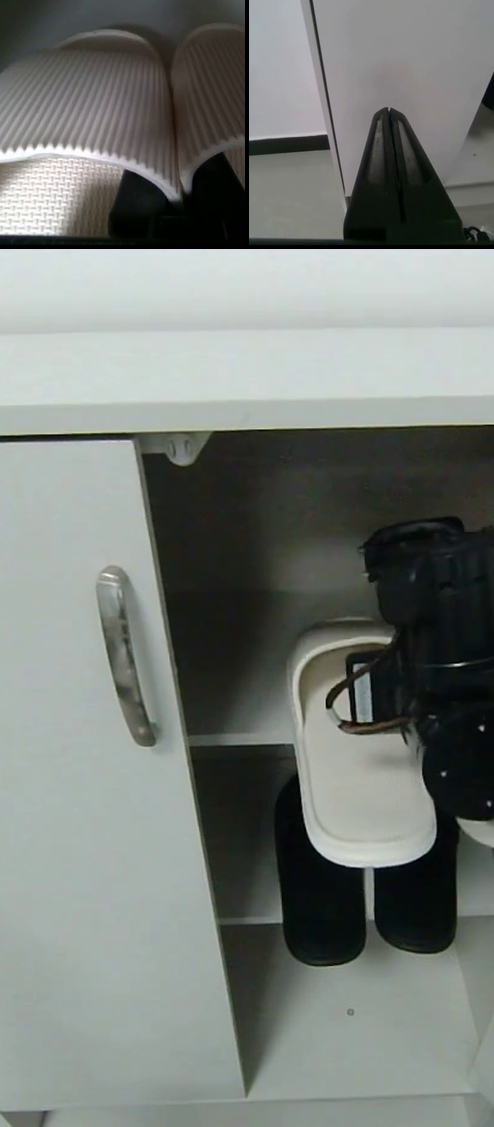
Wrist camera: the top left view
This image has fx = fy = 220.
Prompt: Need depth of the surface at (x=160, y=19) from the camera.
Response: 260 millimetres

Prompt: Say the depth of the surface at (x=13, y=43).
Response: 246 millimetres

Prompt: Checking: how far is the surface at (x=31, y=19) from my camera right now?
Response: 261 millimetres

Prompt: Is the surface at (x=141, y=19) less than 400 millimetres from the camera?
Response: yes

